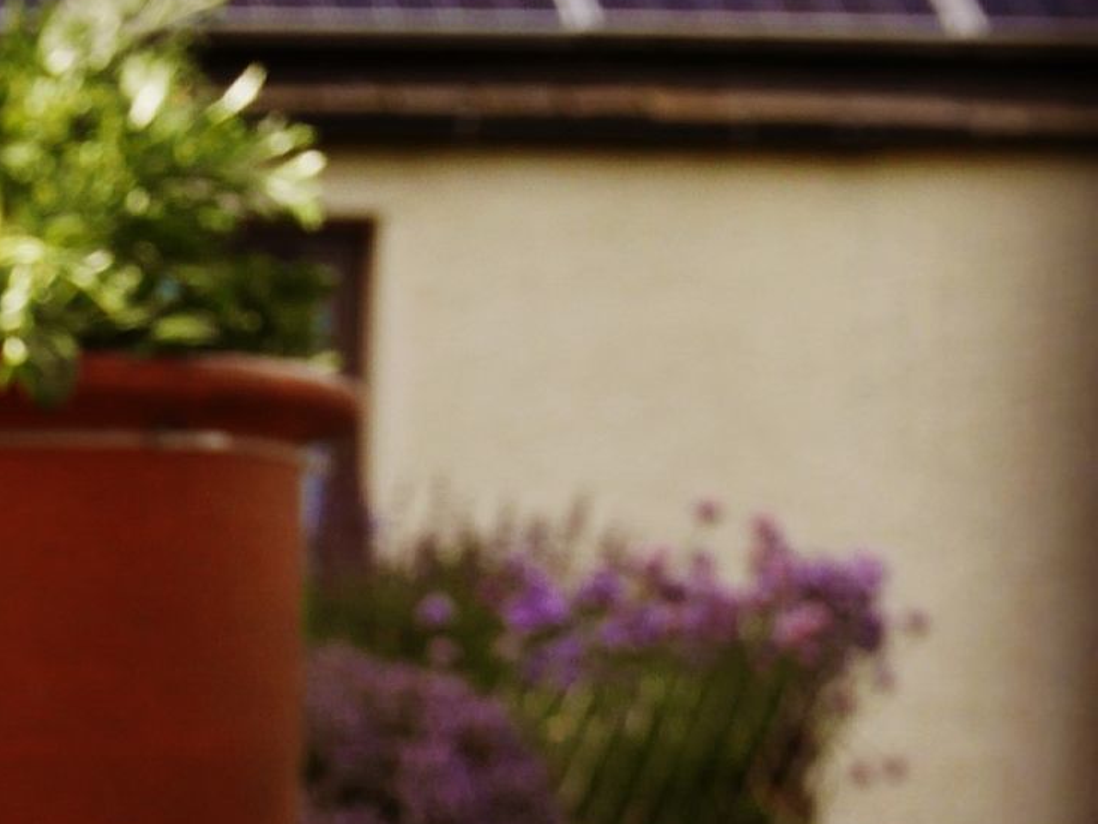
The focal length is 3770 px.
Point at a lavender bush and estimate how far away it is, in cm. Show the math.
Pixel: (631, 719)
Edges: (315, 634), (826, 754)
Span in pixels = sqrt((826 - 315)^2 + (754 - 634)^2) = 525 px
Real span ≈ 57.8 cm
Depth = focal length * real span / span in pixels = 3770 * 57.8 / 525 = 415.1 cm
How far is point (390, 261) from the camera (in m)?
4.58
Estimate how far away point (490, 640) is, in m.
4.21
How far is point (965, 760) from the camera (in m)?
4.71
